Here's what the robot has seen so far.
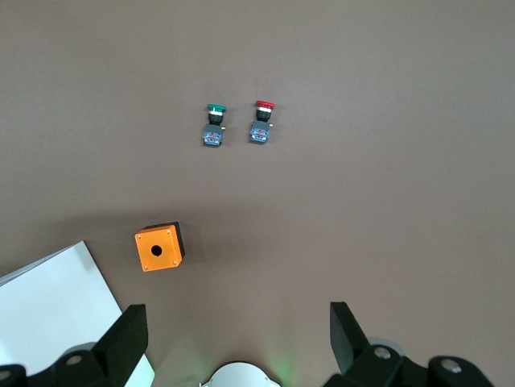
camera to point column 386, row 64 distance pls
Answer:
24.0 in
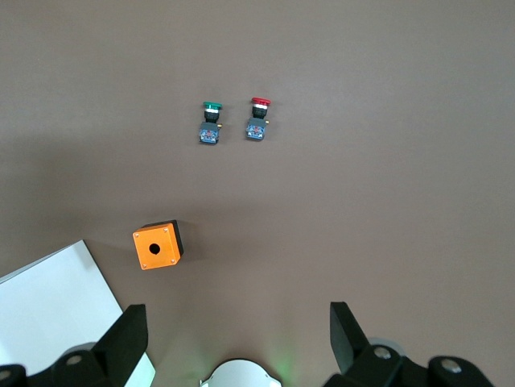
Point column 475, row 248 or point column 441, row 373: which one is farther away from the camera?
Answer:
point column 475, row 248
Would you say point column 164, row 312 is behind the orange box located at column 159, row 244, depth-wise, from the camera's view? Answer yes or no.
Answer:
yes
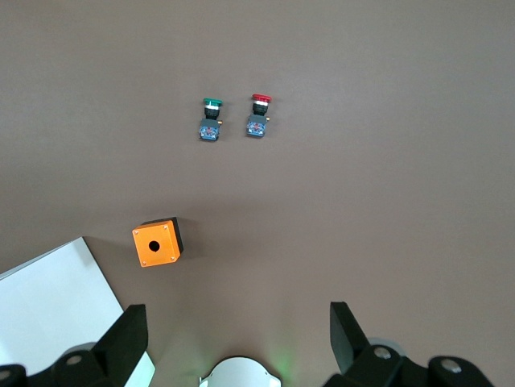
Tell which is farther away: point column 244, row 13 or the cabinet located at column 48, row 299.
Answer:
point column 244, row 13
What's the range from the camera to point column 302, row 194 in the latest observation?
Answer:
25.4 in
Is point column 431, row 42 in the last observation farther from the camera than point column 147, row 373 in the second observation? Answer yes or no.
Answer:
no
